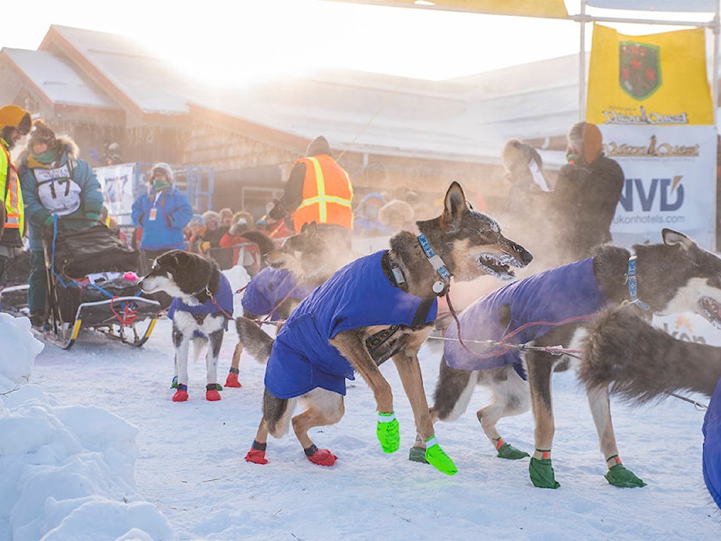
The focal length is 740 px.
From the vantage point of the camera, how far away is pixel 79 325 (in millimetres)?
6842

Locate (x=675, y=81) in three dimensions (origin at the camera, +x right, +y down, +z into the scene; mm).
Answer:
(3201, -1918, 7467)

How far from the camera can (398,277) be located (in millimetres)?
3260

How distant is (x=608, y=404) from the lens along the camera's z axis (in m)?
3.52

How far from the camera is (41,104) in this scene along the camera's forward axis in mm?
20605

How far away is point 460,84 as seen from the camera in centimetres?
2322

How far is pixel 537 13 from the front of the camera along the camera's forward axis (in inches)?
286

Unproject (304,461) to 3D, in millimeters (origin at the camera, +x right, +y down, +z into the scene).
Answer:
(-285, 973, 3754)

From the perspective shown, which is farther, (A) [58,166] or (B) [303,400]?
(A) [58,166]

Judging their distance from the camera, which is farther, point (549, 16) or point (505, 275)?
point (549, 16)

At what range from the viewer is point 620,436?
4.38 m

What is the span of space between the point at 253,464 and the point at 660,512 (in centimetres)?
186

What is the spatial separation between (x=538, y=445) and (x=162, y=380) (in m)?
3.59

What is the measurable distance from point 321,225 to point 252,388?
1427mm

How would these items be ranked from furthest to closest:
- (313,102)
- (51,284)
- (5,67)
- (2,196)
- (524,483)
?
(5,67) → (313,102) → (51,284) → (2,196) → (524,483)

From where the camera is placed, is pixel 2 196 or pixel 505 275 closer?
pixel 505 275

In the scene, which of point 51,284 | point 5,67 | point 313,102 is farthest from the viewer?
point 5,67

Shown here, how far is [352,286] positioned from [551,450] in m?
1.33

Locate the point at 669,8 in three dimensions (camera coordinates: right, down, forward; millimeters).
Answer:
(3126, -2643, 7431)

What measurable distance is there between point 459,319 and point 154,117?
15.6 meters

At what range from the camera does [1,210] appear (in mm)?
6006

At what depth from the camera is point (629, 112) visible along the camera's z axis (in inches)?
293

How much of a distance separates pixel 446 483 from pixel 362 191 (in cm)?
1112
